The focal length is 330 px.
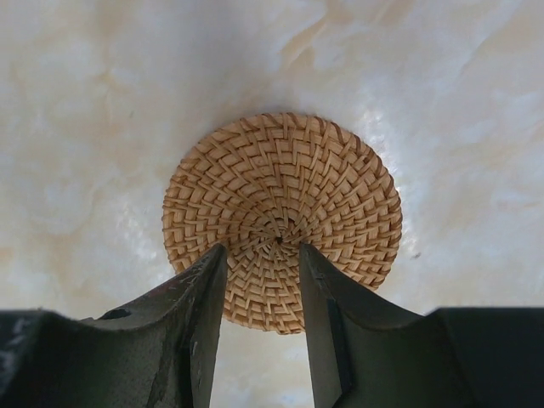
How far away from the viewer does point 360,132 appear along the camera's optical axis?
5.40 inches

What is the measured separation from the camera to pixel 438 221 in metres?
0.149

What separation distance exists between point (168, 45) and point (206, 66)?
0.017 metres

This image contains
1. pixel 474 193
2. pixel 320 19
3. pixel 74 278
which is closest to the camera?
pixel 320 19

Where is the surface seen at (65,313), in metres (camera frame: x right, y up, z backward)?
(-0.111, -0.057, -0.177)

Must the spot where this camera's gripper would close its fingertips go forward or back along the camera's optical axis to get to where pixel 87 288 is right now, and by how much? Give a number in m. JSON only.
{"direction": "forward", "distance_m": 0.022}

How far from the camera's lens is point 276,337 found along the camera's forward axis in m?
0.176

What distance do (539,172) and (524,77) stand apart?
41 millimetres

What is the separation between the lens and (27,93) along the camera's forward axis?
0.138 m

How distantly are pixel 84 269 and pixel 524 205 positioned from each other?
0.209m

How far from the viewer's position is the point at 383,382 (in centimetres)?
5.2

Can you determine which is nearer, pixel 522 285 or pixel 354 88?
pixel 354 88

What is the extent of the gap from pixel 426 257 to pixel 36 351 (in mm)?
157

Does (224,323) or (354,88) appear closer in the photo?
(354,88)

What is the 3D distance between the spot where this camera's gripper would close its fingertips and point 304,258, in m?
0.029

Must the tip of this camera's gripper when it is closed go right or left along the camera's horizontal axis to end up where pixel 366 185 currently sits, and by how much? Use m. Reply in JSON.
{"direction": "right", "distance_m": 0.043}

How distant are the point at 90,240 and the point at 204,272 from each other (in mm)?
86

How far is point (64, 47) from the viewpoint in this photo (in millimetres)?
131

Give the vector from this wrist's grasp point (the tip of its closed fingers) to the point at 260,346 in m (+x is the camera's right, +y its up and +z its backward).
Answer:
(-0.002, -0.055, -0.030)

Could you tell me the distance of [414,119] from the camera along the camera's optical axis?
0.441 feet

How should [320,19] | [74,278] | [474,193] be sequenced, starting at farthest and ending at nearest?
[74,278]
[474,193]
[320,19]

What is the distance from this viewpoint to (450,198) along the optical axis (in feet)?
0.477

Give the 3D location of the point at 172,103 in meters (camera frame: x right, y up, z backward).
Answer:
(-0.041, 0.043, -0.137)

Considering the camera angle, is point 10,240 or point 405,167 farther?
point 10,240

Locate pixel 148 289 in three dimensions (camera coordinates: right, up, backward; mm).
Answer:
(-63, -42, -169)

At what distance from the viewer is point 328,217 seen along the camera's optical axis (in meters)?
0.144

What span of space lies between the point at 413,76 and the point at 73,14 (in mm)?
134
